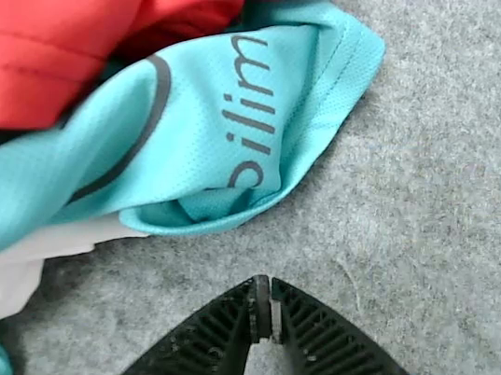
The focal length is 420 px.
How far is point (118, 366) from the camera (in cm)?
14.9
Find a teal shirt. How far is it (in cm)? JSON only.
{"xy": [215, 140], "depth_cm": 11.9}
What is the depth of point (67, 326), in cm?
15.0
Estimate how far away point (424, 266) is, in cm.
17.1
